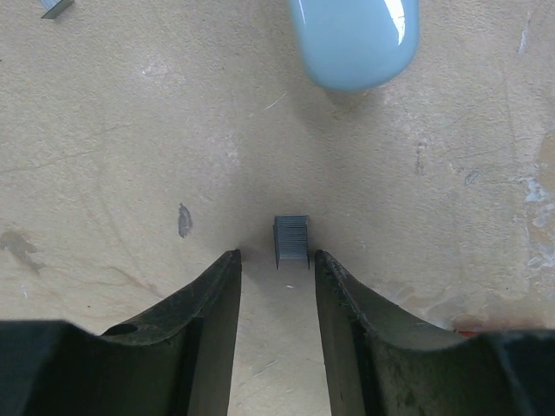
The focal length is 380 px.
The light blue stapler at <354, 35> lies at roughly 0.08 m from the camera.
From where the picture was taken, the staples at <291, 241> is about 0.15 m away.
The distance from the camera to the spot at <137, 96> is 0.13 m.
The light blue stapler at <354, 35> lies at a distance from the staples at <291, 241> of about 0.08 m.
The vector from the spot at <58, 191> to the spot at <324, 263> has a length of 0.11 m.
